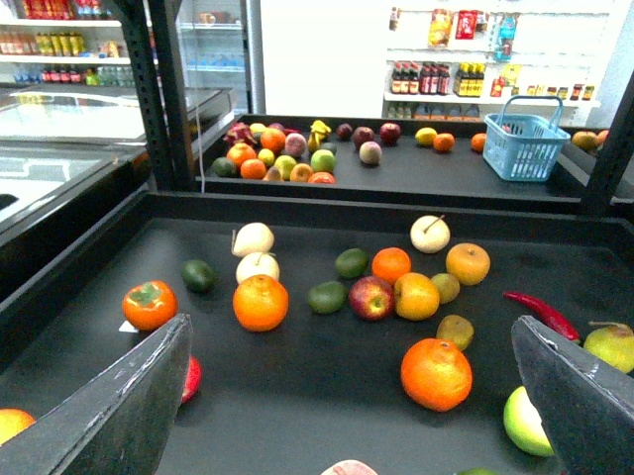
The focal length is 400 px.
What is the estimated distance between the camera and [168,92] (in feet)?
3.106

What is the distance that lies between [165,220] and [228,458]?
689 mm

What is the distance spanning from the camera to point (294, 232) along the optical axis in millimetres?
989

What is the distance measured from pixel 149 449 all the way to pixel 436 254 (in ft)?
2.893

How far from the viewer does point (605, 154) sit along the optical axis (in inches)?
34.93

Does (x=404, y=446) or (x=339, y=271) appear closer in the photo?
(x=404, y=446)

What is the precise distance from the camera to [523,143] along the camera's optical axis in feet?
3.986

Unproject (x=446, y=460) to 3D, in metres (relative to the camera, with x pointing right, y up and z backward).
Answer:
(0.166, -0.281, -0.503)

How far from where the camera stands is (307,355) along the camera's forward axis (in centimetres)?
64.6

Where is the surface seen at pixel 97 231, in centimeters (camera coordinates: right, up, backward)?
(-47.0, 2.5, -84.0)

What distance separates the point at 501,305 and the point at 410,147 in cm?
93.7

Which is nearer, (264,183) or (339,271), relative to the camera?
(339,271)

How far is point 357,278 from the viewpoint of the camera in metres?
0.827

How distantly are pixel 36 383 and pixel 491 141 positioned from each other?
1408 mm

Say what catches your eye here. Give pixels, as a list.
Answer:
- red chilli (542, 313)

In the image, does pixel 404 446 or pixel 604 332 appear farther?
pixel 604 332

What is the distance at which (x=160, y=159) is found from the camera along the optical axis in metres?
0.993

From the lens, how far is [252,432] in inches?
20.98
